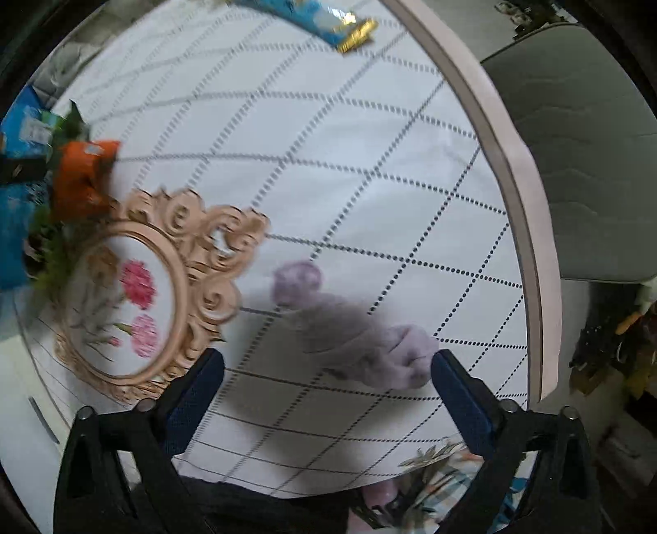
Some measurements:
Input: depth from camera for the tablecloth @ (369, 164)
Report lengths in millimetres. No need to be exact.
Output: 176 mm
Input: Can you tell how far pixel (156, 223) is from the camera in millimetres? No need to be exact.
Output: 184 mm
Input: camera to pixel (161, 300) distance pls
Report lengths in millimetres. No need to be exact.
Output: 196 mm
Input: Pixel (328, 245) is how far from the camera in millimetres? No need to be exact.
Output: 187 mm
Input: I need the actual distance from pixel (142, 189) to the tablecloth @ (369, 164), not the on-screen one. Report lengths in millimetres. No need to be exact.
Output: 205 mm
